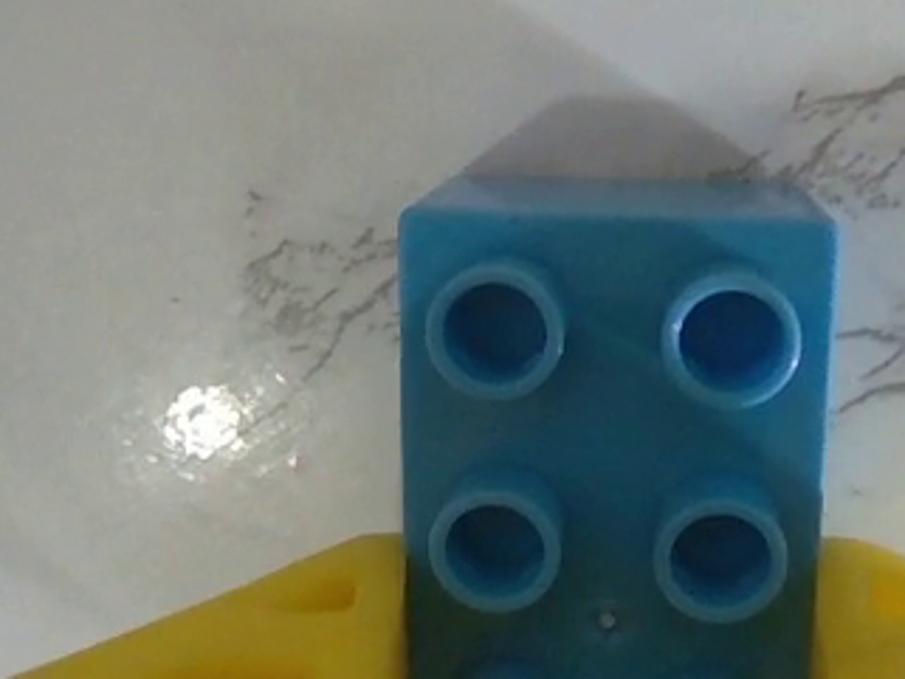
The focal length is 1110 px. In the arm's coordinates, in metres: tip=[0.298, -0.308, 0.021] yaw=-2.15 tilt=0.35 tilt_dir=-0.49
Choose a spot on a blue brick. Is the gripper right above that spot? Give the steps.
Blue brick: pixel (618, 553)
Going straight down, the gripper lands at: (610, 606)
Error right in the picture: about 0.001 m
Error up in the picture: about 0.010 m
Picture right, in the arm's axes = (cos(yaw), sin(yaw)) = (cos(-2.15), sin(-2.15)) = (-0.547, -0.837)
Picture up, in the arm's axes = (-sin(yaw), cos(yaw)) = (0.837, -0.547)
Move = error right * picture right + error up * picture up = 0.001 * (-0.547, -0.837) + 0.010 * (0.837, -0.547) = (0.008, -0.006) m
Target = tip + move = (0.298, -0.308) + (0.008, -0.006) = (0.306, -0.314) m
Distance to move = sqrt(0.008^2 + (-0.006)^2) = 0.010 m
Lined up (within 0.02 m)? 0.010 < 0.02, so yes
